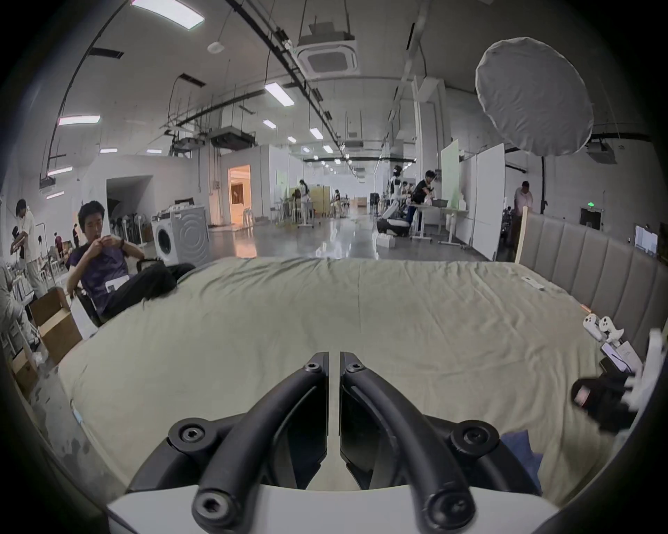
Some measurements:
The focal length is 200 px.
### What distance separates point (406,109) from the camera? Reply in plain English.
The distance between the lens and point (406,109) is 16.6 feet.

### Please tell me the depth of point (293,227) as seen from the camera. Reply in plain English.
The depth of point (293,227) is 18.4 feet.

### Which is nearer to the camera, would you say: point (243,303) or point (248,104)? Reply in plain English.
Of point (243,303) and point (248,104), the one in front from the camera's view is point (243,303).

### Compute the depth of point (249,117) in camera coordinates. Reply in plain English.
Point (249,117) is at a depth of 17.6 feet.

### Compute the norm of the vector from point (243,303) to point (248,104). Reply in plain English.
Point (243,303) and point (248,104) sit about 24.7 feet from each other.

